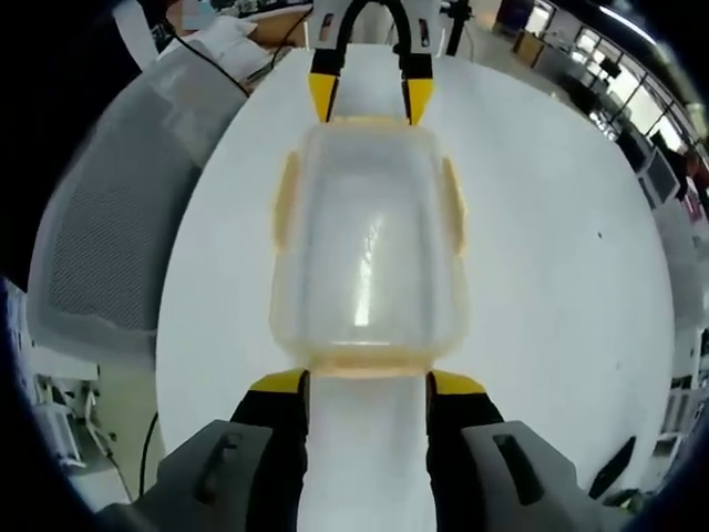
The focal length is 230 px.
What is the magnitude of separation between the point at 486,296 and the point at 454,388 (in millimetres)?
134

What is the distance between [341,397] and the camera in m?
0.166

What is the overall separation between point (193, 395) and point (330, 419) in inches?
5.41

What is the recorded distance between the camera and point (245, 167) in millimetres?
232

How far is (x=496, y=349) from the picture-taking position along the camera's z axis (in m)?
0.178

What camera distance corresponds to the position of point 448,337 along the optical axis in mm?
181

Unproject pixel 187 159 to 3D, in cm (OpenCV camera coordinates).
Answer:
(-25.3, -15.9, 23.7)

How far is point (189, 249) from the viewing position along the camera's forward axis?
0.659 feet

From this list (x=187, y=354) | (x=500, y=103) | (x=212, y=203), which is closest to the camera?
(x=187, y=354)

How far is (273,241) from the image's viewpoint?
204 mm

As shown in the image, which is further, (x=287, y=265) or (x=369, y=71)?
(x=369, y=71)

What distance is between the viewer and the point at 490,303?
191 millimetres

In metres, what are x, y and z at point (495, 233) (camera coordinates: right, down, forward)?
(0.135, -0.038, 0.213)

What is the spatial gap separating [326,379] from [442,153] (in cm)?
26.6

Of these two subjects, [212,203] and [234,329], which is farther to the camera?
[212,203]

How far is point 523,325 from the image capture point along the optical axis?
0.185 meters

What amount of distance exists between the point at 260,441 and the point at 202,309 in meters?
0.184
